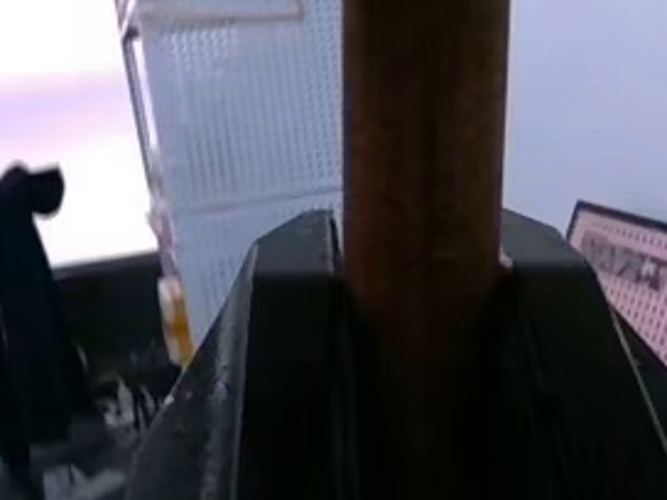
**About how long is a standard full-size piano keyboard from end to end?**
About 1.2 metres (4 feet)

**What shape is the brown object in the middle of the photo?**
It is a long, straight cylinder.

**Let me check the distance from the spot at (329, 258) to the spot at (256, 283). In m, please.**
0.007

**depth of the rod at (425, 297)
In m, please.**
0.075

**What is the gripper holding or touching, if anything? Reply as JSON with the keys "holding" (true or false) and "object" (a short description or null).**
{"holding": true, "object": "brown upright rod"}

**Based on this photo, what's the distance between the spot at (469, 359) and the rod at (425, 297) in m?**
0.006

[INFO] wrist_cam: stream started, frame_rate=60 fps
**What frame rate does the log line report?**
The log line reports a frame rate of 60 fps.

**What's the depth to the spot at (256, 283) in m?**
0.076

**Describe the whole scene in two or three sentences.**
A brown, wood-like rod stands upright between two dark gripper fingers in the foreground. Behind it are a pale panel with rows of small holes, a very bright area on the left and a pink patterned rectangle with a dark border on the right. The background is blurry, with dark clutter at the lower left.

